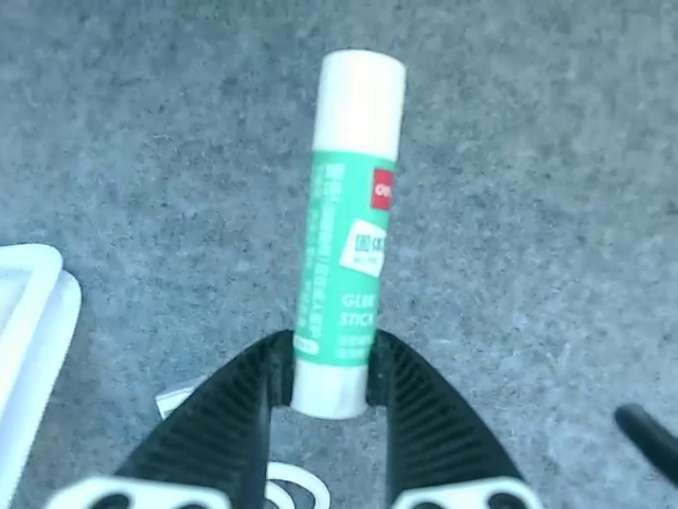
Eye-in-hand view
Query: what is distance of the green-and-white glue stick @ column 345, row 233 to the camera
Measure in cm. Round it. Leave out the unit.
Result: 11
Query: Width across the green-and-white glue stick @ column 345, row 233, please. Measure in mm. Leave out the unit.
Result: 20
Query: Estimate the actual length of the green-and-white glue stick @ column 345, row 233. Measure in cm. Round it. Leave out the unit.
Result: 9
